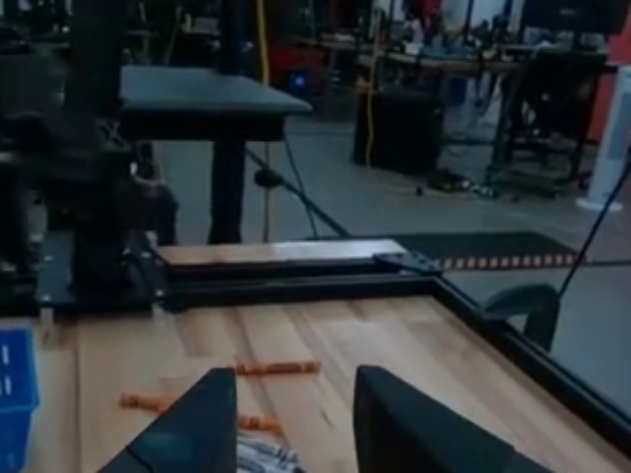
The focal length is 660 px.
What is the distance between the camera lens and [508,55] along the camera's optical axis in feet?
14.315

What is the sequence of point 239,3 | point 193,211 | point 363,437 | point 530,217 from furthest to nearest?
point 530,217 > point 193,211 > point 239,3 > point 363,437

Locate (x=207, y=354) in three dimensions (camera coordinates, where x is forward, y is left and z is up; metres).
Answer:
(0.577, 0.098, -0.106)

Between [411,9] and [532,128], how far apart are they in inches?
46.39

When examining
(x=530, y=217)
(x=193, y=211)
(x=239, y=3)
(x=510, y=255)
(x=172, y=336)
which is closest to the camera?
(x=172, y=336)

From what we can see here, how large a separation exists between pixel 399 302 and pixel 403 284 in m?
0.025

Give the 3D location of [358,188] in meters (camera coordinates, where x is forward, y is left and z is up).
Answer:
(4.229, -0.254, 0.292)

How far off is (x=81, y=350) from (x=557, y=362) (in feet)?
1.363

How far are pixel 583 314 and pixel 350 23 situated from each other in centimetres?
288.3

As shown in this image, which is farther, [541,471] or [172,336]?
[172,336]

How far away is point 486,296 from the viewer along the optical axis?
0.716 meters

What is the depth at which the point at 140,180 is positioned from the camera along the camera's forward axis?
606 millimetres

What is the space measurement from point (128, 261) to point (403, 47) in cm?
437.5

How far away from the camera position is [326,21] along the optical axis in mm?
4920

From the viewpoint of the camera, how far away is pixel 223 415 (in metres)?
0.083

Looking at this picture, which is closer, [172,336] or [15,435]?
[15,435]

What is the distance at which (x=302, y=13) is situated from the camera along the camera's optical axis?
4.903 meters

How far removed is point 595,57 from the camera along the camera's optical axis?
4.136 meters

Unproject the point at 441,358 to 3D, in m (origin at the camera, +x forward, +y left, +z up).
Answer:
(0.619, -0.114, -0.113)

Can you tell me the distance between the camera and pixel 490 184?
4.462 meters

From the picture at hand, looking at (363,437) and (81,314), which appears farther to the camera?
(81,314)

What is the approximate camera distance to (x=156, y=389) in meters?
0.513

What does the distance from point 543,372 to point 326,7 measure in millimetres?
4659
